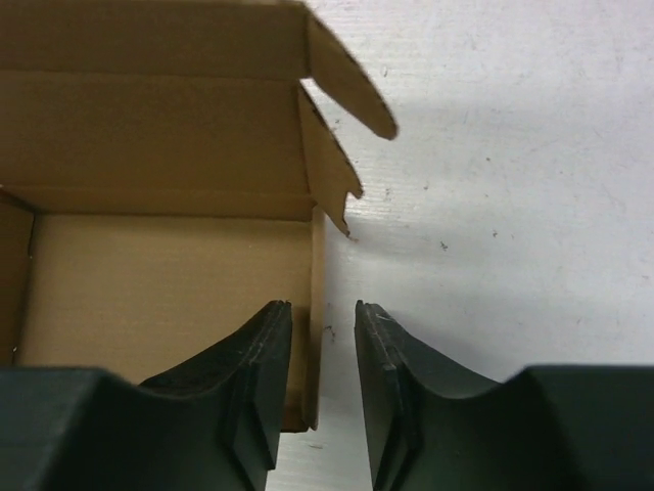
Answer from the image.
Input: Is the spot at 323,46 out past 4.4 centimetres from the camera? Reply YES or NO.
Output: YES.
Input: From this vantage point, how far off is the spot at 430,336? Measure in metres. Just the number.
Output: 0.17
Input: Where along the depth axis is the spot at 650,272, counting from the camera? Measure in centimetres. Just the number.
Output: 16
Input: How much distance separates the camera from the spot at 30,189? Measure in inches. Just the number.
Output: 6
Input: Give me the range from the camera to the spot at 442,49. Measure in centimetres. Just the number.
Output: 17
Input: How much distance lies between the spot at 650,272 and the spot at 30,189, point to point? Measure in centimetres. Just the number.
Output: 24
